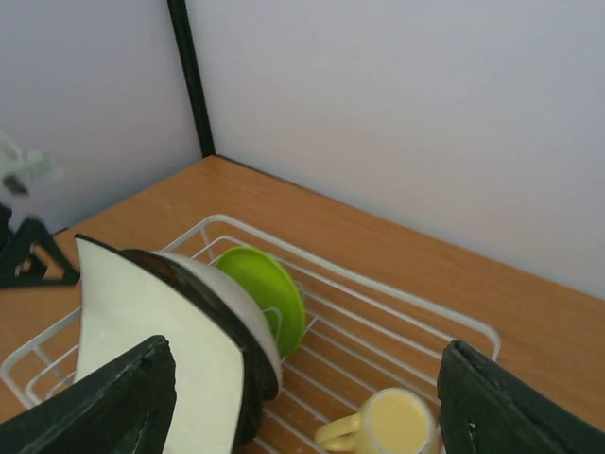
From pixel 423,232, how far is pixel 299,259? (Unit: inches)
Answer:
9.5 inches
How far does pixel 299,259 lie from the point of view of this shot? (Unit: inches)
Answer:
25.0 inches
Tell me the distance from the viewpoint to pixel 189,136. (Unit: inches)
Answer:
37.8 inches
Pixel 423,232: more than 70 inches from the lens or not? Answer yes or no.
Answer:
No
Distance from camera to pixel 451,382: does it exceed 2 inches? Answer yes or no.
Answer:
Yes
